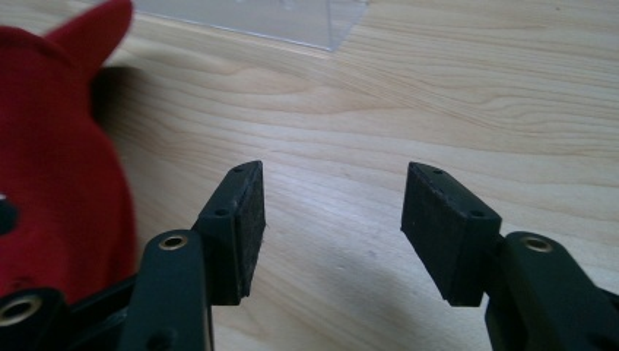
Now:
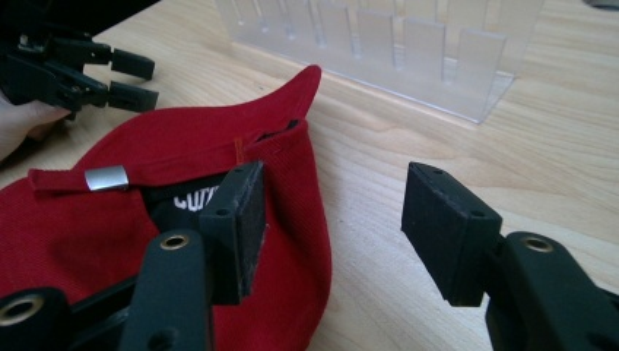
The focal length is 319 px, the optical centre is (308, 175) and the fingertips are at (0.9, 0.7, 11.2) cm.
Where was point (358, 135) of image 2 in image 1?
[205, 82]
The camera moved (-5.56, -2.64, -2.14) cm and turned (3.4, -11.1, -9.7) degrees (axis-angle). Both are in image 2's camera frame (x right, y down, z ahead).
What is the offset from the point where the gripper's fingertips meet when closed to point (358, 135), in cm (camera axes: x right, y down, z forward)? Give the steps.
Match in image 1: (205, 82)
Lens distortion: small
With the camera's turn undone = (205, 82) rotated by (-3.4, 11.1, 9.7) degrees = (285, 95)
Disparity in x = 285 - 358 = -73 px
Pixels from centre = 285 - 308 = -23 px
Depth = (focal length · move right - pixels from centre · move ahead) / disparity = (319 · (-5.56) - (-23) · (-2.14)) / (-73) = (-1773.64 - 49.22) / (-73) = -1822.86 / (-73) = 25.0 cm
Right of the camera = (x - centre x) · depth / focal length = (358 - 308) · 25.0 / 319 = 3.9 cm
Down from the camera = (y - centre y) · depth / focal length = (135 - 175) · 25.0 / 319 = -3.1 cm
From the fingertips = (right, down, depth) - fingertips = (3.9, -3.1, 25.0) - (0.9, 0.7, 11.2) = (3.0, -3.8, 13.8) cm
Between the fingers? no
